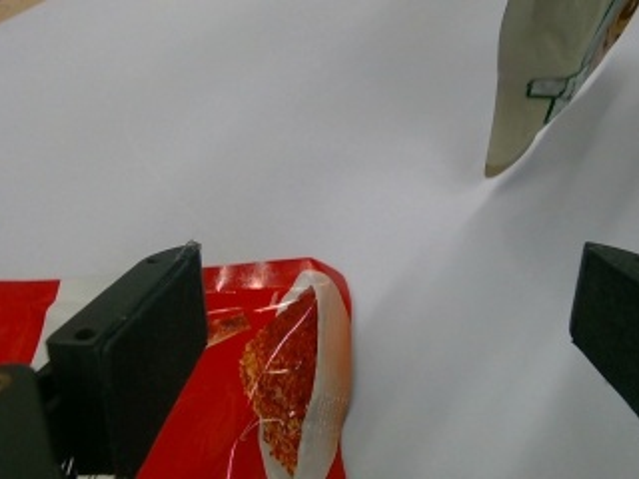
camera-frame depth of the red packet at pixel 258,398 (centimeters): 13.5
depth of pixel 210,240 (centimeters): 19.3
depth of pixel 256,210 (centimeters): 20.0
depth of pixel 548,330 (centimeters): 15.3
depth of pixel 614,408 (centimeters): 13.7
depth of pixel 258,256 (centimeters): 18.6
